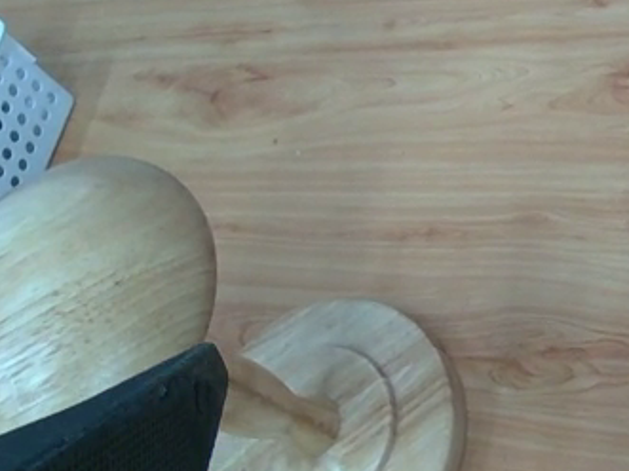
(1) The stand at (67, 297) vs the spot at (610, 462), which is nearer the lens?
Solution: The stand at (67, 297) is closer to the camera.
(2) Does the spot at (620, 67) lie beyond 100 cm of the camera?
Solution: No
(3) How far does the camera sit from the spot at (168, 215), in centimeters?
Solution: The spot at (168, 215) sits about 29.0 cm away.
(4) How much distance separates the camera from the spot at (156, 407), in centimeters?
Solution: Depth: 12.6 cm.
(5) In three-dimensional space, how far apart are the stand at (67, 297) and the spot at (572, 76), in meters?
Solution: Best guess: 0.343 m.
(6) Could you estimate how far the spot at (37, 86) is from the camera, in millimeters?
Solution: Roughly 684 mm from the viewpoint.
